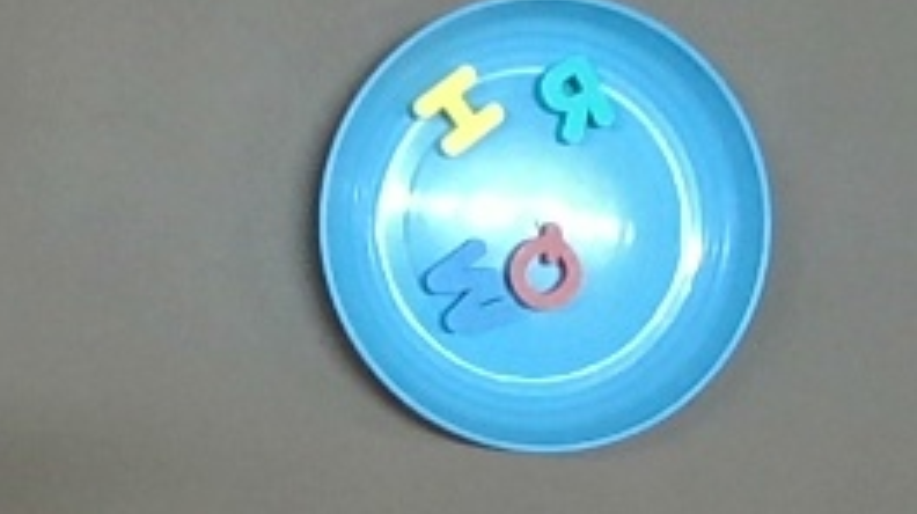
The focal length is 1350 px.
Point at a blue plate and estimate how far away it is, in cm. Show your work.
Position in the image: (547, 210)
Edges: (321, 222), (769, 222)
Apparent size = 769 − 321 = 448 px
Physical size ≈ 19.5 cm
Depth = focal length × physical size / apparent size = 1350 × 19.5 / 448 = 58.8 cm
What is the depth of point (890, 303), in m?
0.61
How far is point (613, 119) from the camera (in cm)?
59.4
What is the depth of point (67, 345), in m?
0.58
